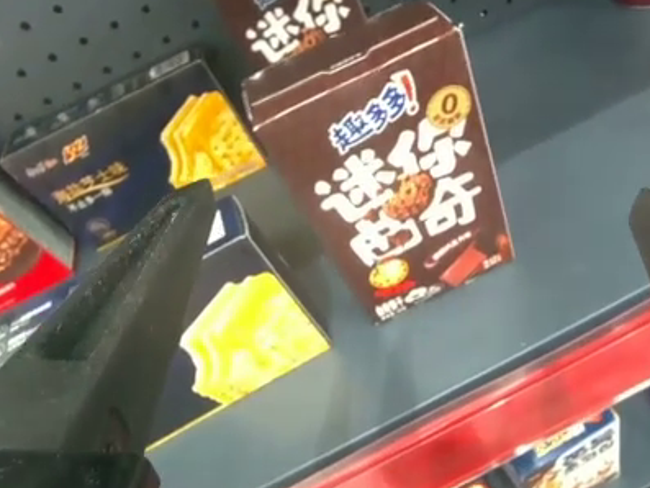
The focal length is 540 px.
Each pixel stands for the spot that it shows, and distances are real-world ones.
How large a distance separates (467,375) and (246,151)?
0.257 meters

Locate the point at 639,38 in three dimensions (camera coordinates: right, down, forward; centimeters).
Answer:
(24.1, -15.8, 39.4)

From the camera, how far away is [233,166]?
0.449 metres

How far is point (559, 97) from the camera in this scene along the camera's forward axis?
15.19 inches

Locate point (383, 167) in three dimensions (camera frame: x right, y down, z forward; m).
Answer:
(0.026, -0.034, 0.241)

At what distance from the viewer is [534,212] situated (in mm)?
329

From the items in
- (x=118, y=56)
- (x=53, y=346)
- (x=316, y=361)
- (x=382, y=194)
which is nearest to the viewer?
(x=53, y=346)

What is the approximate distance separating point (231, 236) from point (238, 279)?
0.024 metres

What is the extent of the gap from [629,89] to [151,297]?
15.04 inches

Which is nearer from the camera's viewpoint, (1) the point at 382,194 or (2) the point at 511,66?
(1) the point at 382,194

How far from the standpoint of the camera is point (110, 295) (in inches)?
3.72

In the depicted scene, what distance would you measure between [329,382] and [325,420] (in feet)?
0.072

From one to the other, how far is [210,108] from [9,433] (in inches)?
14.31

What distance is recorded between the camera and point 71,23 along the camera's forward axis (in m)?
0.388

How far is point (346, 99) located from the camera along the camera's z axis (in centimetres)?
21.6

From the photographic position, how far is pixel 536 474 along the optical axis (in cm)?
47.8

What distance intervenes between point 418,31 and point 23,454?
0.198 meters

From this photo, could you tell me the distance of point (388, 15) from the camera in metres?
0.232

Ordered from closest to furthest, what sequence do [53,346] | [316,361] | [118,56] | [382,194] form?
[53,346]
[382,194]
[316,361]
[118,56]

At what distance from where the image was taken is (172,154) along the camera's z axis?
16.81 inches

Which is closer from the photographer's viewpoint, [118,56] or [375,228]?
[375,228]

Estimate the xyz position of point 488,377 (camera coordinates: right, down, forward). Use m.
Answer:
(0.085, 0.069, 0.277)
